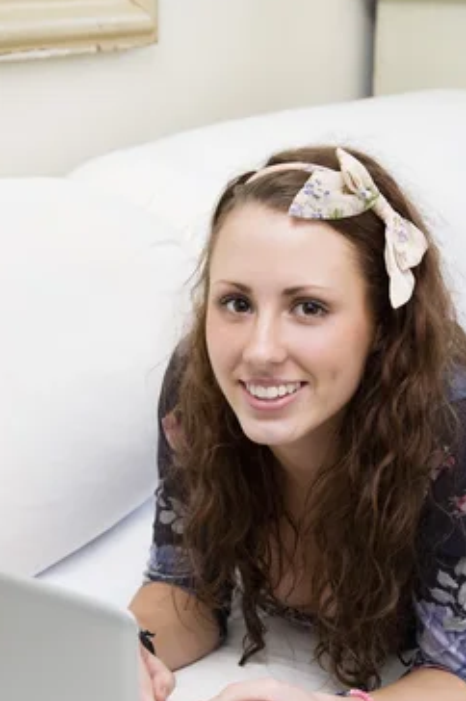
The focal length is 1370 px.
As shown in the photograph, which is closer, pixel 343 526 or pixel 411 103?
pixel 343 526

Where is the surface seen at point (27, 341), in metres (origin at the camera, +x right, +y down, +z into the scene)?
(-0.21, -0.01, 1.38)

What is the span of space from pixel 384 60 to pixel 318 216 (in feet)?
4.95

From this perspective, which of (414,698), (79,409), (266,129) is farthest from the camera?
(266,129)

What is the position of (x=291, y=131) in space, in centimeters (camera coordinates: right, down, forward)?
(8, -31, 197)

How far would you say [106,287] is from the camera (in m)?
1.50

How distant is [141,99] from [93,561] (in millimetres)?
847

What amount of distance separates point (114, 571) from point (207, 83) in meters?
1.00

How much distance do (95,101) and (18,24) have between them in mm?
233

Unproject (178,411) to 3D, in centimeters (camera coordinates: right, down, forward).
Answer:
(-5, 6, 130)

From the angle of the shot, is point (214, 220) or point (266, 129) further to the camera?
point (266, 129)

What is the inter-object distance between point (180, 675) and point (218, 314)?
1.19 feet

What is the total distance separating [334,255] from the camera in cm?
114

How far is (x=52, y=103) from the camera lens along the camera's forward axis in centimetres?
190

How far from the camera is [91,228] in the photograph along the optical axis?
60.7 inches

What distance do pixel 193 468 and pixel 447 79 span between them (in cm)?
147

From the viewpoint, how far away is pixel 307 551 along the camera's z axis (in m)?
1.30

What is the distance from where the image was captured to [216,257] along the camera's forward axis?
118 centimetres

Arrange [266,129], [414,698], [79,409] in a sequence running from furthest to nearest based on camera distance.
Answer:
1. [266,129]
2. [79,409]
3. [414,698]

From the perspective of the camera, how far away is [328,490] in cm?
123

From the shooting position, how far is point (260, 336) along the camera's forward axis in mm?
1109

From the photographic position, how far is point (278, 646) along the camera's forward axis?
134 centimetres
